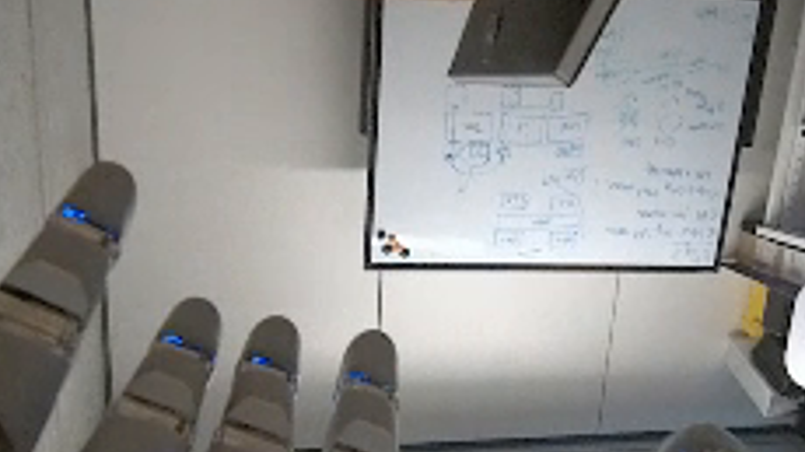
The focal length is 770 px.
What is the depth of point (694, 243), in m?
2.499
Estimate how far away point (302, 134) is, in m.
2.419
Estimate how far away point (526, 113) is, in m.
2.275
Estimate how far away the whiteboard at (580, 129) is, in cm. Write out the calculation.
Actual size ≈ 114.6 cm
Edge pixels: (376, 129), (740, 129)
Size in pixels = 740 - 376 = 364 px
Depth = focal length * actual size / size in pixels = 770 * 114.6 / 364 = 242.4 cm
